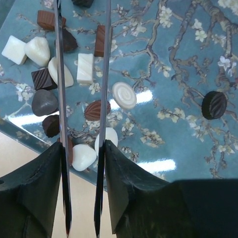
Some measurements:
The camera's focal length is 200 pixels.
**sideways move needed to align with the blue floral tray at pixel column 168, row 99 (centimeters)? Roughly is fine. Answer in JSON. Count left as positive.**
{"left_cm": -11}

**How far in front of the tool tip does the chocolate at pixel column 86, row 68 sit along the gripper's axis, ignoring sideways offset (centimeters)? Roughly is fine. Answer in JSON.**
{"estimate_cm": 12}

